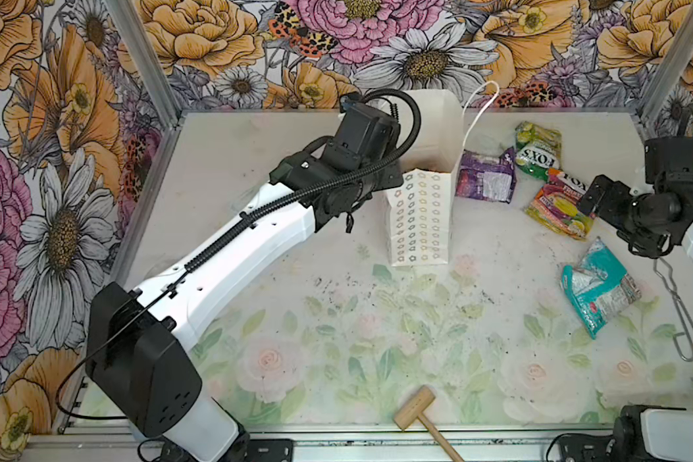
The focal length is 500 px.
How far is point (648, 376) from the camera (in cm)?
84.1
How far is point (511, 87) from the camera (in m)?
1.227
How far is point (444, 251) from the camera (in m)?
0.945
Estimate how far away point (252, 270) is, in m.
0.500
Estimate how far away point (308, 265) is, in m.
0.972
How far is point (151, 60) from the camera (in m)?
1.123
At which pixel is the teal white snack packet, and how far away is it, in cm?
(599, 287), 89.2 cm
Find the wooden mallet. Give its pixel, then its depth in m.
(412, 410), 0.787 m
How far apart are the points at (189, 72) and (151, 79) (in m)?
0.086
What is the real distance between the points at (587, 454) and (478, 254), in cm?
37.2
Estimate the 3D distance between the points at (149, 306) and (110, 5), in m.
0.792
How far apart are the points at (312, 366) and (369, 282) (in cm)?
18.2
